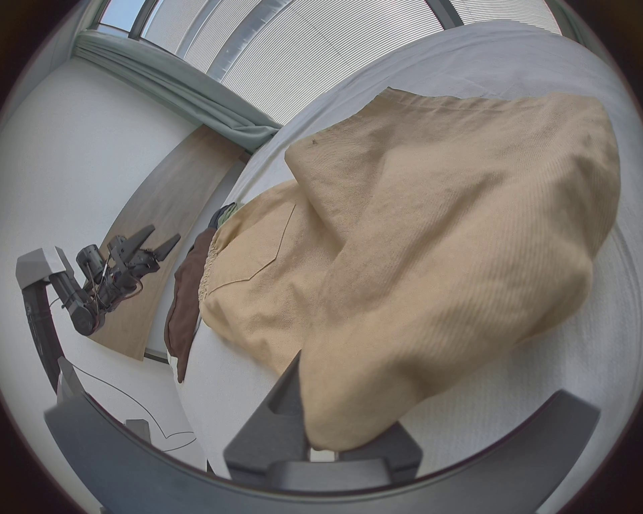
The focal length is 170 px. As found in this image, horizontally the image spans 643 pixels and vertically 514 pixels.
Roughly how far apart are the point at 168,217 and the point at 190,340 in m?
0.758

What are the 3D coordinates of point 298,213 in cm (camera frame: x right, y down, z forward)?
(-2.4, -4.7, 18.0)

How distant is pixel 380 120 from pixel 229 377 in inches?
13.56

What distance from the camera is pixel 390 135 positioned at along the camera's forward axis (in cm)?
14.3

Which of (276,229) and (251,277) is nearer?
(251,277)

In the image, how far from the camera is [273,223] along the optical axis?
0.214m

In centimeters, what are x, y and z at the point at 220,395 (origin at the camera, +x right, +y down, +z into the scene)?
(-12.9, 17.7, 16.6)

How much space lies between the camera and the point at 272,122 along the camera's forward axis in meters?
0.965

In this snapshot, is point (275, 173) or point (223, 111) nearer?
point (275, 173)

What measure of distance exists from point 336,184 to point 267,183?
315 millimetres

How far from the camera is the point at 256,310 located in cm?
12.4

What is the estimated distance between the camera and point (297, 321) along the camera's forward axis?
0.373 ft

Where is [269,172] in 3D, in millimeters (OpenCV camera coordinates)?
(-149, -244, 459)

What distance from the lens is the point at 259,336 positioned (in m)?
0.113

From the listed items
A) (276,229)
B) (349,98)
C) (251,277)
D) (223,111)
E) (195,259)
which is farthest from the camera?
(223,111)

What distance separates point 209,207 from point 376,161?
3.497 feet

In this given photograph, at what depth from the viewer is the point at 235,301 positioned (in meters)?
0.138

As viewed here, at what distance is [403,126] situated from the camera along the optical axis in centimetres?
15.0

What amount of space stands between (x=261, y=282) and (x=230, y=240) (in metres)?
0.180

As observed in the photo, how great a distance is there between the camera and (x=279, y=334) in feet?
0.369

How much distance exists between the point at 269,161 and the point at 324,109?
0.796 feet

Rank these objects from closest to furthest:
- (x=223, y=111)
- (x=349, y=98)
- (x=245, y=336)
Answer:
1. (x=245, y=336)
2. (x=349, y=98)
3. (x=223, y=111)

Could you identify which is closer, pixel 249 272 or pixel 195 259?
pixel 249 272
